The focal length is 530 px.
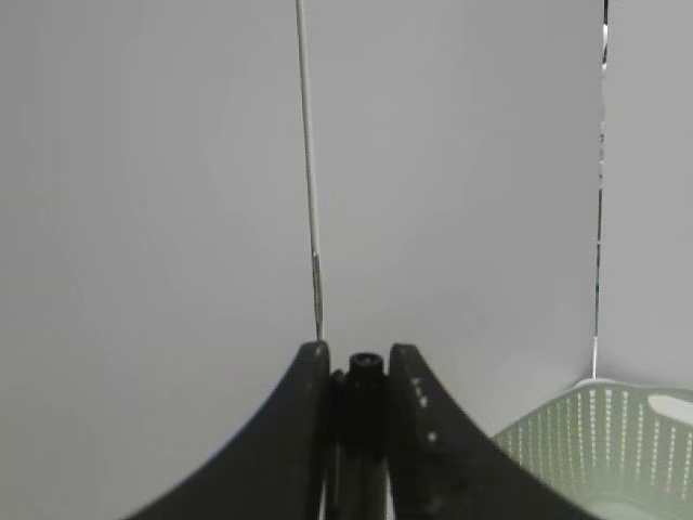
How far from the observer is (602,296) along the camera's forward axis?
599 mm

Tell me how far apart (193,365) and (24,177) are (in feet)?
0.389

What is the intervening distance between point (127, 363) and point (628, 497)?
0.372m

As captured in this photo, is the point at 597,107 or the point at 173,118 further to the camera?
the point at 597,107

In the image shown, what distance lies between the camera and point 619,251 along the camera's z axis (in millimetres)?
576

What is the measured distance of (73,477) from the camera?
24.1cm

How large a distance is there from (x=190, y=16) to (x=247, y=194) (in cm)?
8.8

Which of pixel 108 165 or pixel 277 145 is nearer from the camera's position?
pixel 108 165

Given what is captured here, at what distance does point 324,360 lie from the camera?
0.108 meters

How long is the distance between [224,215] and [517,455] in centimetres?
26.2

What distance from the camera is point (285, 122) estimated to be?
29.3 centimetres

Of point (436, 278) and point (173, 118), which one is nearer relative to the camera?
point (173, 118)

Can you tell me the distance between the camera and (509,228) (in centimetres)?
45.9

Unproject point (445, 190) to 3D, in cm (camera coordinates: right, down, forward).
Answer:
(7.3, -3.8, 39.4)

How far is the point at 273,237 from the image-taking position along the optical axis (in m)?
0.296

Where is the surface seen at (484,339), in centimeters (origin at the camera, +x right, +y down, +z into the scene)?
(11.9, 8.5, 46.1)

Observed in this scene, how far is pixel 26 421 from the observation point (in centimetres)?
22.5
